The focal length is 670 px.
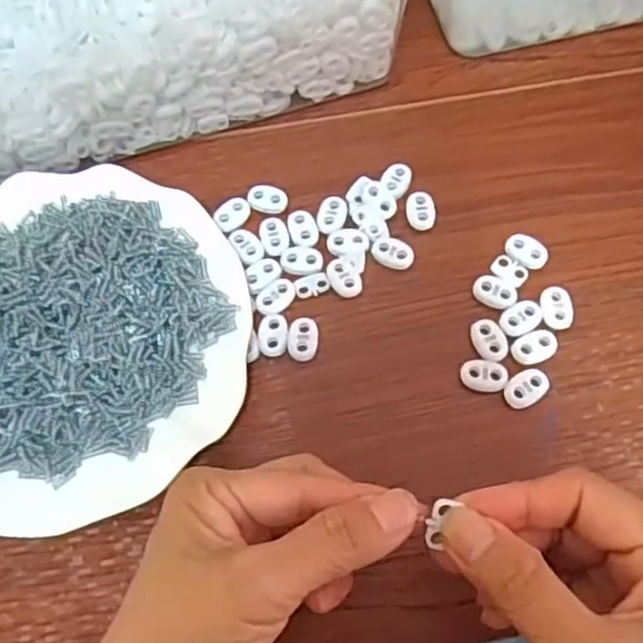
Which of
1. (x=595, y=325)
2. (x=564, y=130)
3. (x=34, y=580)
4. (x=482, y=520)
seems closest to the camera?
(x=482, y=520)

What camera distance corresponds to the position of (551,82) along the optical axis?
15.91 inches

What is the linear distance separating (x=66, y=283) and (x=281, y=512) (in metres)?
0.17

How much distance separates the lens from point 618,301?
34.7cm

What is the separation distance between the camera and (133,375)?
0.32m

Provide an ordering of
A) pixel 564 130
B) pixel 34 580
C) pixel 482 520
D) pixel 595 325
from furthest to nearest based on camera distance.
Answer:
1. pixel 564 130
2. pixel 595 325
3. pixel 34 580
4. pixel 482 520

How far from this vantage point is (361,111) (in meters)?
0.40

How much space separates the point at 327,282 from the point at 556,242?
127 millimetres

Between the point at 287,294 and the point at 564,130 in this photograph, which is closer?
the point at 287,294

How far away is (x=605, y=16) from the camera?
0.41 meters

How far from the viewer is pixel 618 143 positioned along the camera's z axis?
1.257 feet

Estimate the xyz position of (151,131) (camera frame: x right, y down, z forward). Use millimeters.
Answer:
(-97, -108, 380)

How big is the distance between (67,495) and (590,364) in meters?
0.26

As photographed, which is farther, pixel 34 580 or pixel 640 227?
pixel 640 227

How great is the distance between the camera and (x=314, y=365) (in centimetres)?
33.6

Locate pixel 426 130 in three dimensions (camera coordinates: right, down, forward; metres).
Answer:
(0.062, -0.113, 0.394)

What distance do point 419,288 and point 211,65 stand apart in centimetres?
15.8

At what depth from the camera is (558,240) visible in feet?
1.19

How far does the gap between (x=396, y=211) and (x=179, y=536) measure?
8.43 inches

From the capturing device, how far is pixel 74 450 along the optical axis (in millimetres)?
313

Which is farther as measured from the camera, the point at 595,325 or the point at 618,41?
the point at 618,41

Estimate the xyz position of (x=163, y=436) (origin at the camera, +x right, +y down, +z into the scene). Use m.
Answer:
(-0.073, 0.054, 0.311)

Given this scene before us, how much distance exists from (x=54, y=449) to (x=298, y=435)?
0.11 metres
